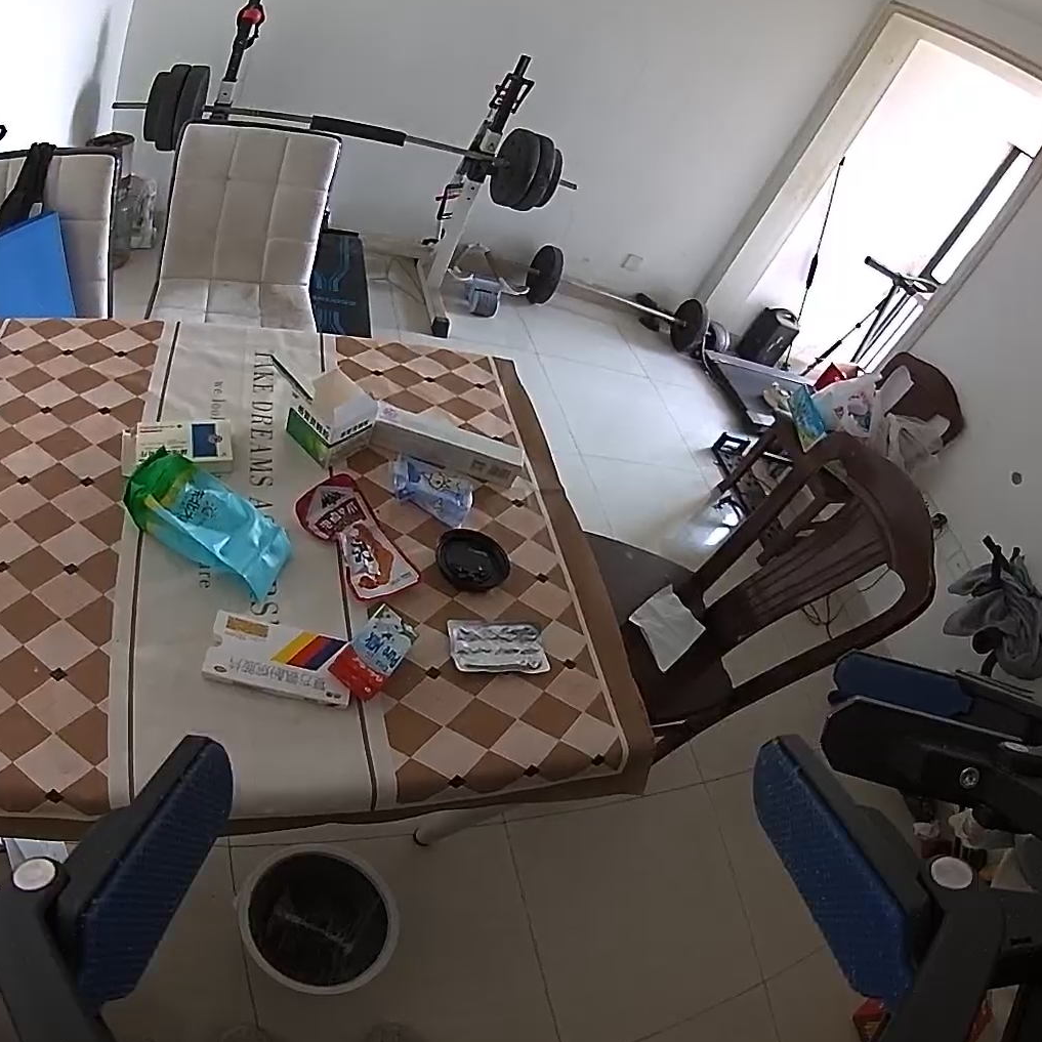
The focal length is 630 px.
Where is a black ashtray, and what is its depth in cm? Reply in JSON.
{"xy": [472, 561], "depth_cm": 71.4}
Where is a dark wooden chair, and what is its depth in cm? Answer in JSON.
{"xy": [785, 567], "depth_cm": 113.0}
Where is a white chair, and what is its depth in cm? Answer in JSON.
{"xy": [247, 218], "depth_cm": 124.9}
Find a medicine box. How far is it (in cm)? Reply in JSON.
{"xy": [273, 669], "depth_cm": 54.8}
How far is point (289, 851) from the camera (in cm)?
85.0
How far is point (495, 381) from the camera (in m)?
0.958
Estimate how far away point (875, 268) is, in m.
2.616
